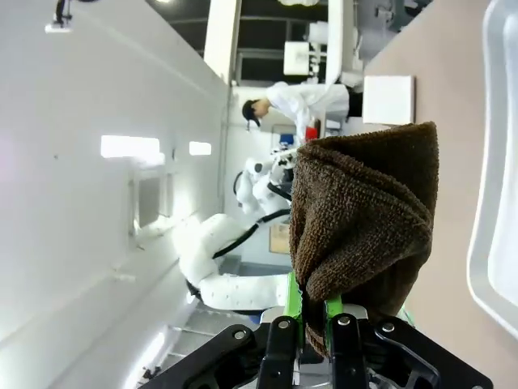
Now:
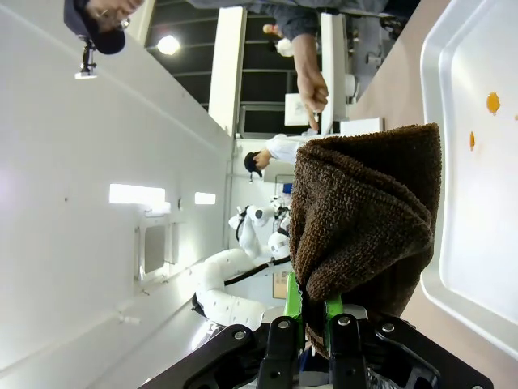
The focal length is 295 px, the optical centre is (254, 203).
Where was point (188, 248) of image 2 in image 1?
[183, 199]
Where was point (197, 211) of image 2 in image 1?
[192, 161]
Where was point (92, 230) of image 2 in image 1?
[84, 187]
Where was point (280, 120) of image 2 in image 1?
[279, 68]
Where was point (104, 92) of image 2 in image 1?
[94, 42]
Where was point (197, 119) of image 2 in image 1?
[193, 67]
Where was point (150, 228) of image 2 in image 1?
[144, 181]
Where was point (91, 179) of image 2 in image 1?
[81, 134]
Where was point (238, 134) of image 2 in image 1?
[234, 82]
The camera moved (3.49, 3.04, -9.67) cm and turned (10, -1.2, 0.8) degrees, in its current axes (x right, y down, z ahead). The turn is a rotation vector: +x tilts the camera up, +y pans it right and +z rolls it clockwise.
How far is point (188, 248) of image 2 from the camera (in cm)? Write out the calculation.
In image 1: (183, 199)
Lens distortion: small
Corrected for the turn = (183, 199) rotated by (-10, 1.2, -0.8) degrees = (189, 252)
Disparity in y = 252 - 248 = 4 px, too small to triangulate
Estimated depth ≈ 406.7 cm
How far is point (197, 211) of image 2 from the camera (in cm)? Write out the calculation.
In image 1: (192, 161)
Lens distortion: small
Corrected for the turn = (192, 161) rotated by (-10, 1.2, -0.8) degrees = (199, 214)
Disparity in y = 214 - 211 = 3 px, too small to triangulate
Estimated depth ≈ 437.9 cm
